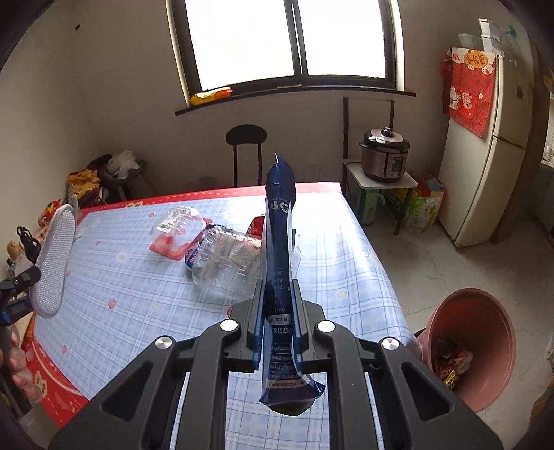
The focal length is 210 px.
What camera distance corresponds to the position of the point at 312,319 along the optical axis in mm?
85

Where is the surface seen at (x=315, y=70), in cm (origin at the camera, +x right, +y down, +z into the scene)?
(26.2, -105.6, 109.8)

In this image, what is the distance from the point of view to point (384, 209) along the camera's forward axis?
4.975 ft

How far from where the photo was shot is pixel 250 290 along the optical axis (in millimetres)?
327

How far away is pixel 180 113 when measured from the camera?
1094 millimetres

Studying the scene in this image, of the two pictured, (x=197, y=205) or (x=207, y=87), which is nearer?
(x=197, y=205)

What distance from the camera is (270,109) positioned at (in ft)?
3.780

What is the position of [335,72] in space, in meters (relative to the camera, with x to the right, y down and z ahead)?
(0.406, -1.068, 1.108)

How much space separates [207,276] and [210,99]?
1154mm

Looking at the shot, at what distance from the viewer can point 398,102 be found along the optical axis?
1074 mm

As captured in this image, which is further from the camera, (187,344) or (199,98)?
(199,98)

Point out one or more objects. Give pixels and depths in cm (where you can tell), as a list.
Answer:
- flattened blue carton (279, 242): 12.1 cm
- rice cooker (384, 156): 96.8 cm
- blue checked table (139, 294): 36.9 cm
- crushed clear bottle (229, 263)
- black stool (246, 138): 110.0 cm
- fridge (485, 156)

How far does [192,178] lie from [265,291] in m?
1.505

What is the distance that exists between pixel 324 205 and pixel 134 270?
487 mm

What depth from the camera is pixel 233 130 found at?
3.582 feet

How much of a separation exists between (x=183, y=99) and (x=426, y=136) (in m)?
1.735

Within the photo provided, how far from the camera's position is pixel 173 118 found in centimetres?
112.4

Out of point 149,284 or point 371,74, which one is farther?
point 371,74
